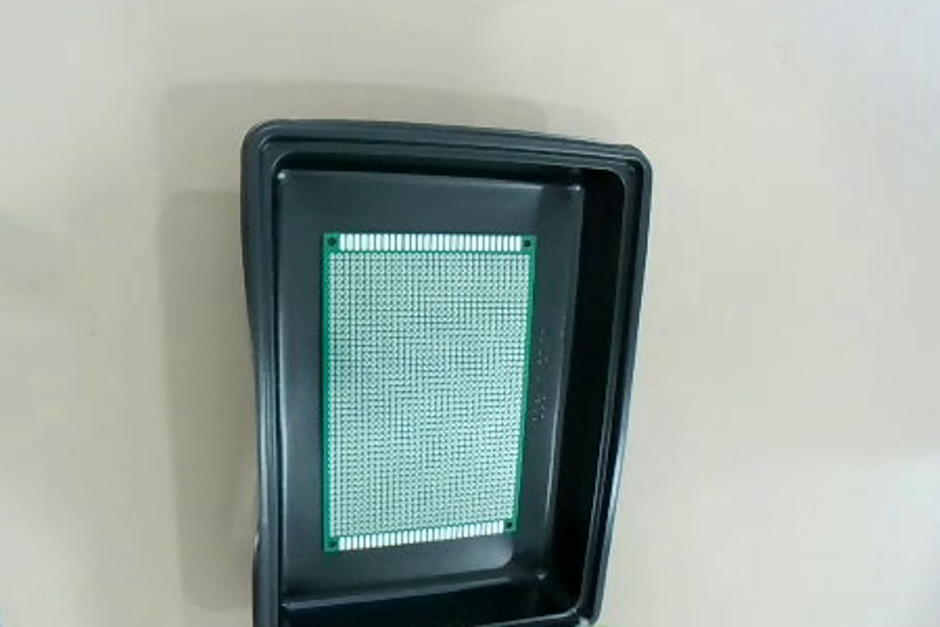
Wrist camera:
From the image, the width of the flat BCB is estimated at 78 millimetres.
The object referred to as the flat BCB is roughly 117 millimetres long.
